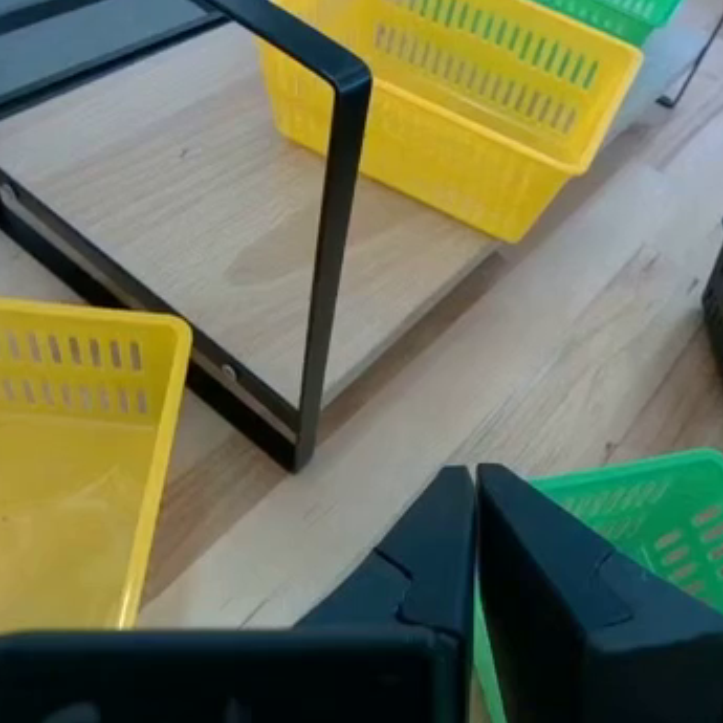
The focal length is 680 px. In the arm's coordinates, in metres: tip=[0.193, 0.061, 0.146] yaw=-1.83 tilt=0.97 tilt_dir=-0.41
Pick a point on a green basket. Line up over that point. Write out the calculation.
Green basket: at (677, 541)
Where the gripper would land: (341, 687)
Gap right in the image ~ 0.131 m
Gap up in the image ~ 0.056 m
Image right, in the arm's axes = (cos(yaw), sin(yaw)) = (cos(-1.83), sin(-1.83)) = (-0.256, -0.967)
Image up, in the arm's axes = (-sin(yaw), cos(yaw)) = (0.967, -0.256)
Move = gap right * image right + gap up * image up = 0.131 * (-0.256, -0.967) + 0.056 * (0.967, -0.256) = (0.021, -0.141) m
Target = tip + move = (0.193, 0.061) + (0.021, -0.141) = (0.214, -0.080) m
Length of the move = sqrt(0.021**2 + (-0.141)**2) = 0.143 m
Lined up before moving (within 0.02 m)? 0.143 >= 0.02, so no
